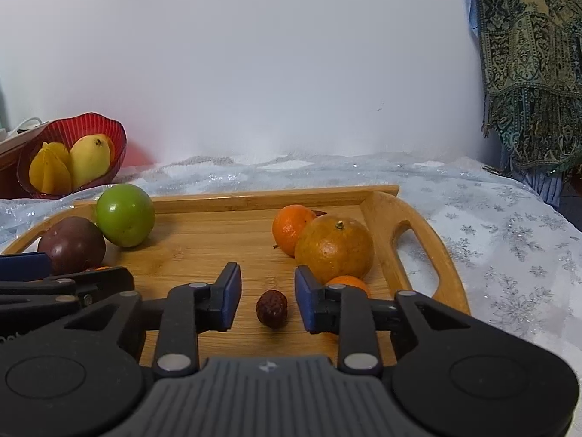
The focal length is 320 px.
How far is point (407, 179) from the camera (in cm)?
40.6
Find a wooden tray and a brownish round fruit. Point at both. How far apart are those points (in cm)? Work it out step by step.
Wooden tray: at (199, 232), depth ≈ 30.0 cm
Brownish round fruit: at (336, 245), depth ≈ 19.1 cm
Gap across the image ≈ 10.8 cm
Depth gap = 30.0 − 19.1 = 10.9 cm
Total distance = √(gap across the image² + depth gap²) = √(10.8² + 10.9²) = 15.3 cm
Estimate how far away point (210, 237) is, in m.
0.289
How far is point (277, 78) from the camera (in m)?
0.569
